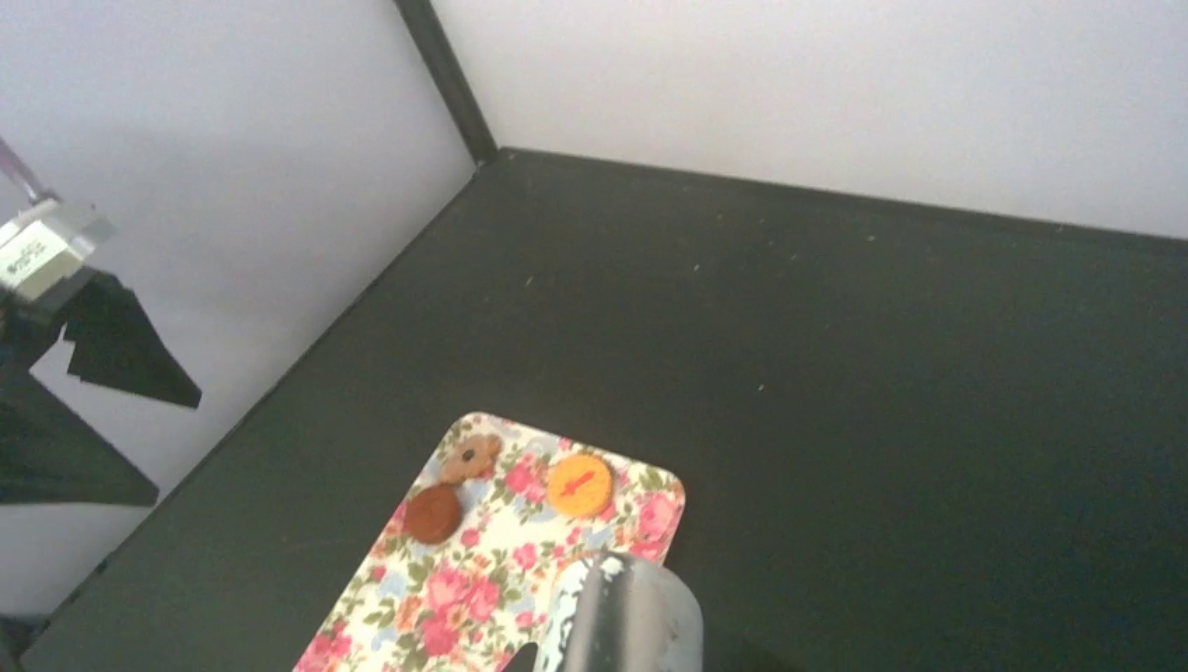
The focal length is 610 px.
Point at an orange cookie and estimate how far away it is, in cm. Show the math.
Position in the image: (579, 479)
Edge pixels: (548, 485), (612, 485)
Apparent size = 612 - 548 = 64 px
Real size ≈ 4.9 cm
Distance = focal length * real size / apparent size = 610 * 4.9 / 64 = 46.7 cm
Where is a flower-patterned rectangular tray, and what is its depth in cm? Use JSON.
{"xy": [439, 609], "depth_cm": 42.8}
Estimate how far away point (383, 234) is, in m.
0.780
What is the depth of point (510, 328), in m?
0.594
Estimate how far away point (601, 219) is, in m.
0.661
